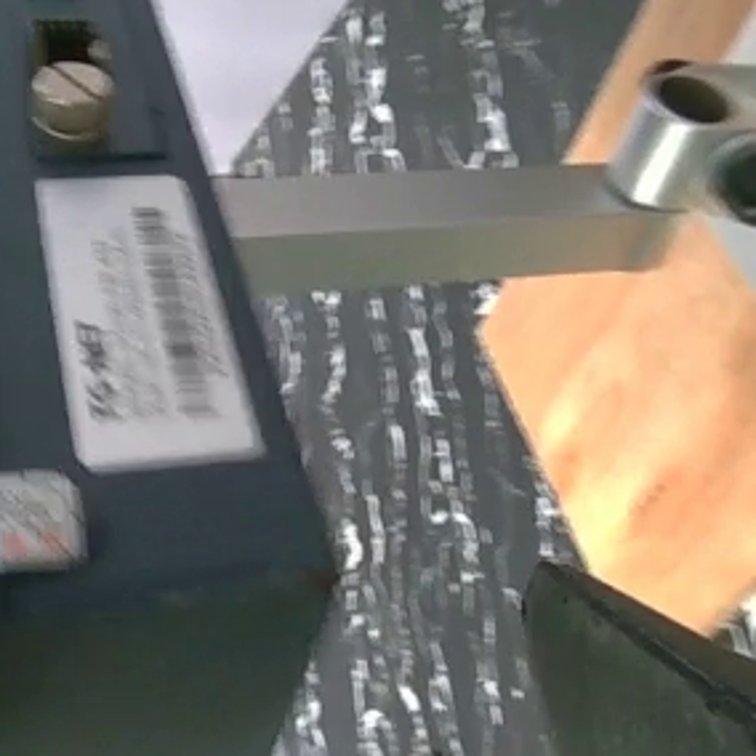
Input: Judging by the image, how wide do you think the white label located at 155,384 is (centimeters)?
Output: around 2.1 centimeters
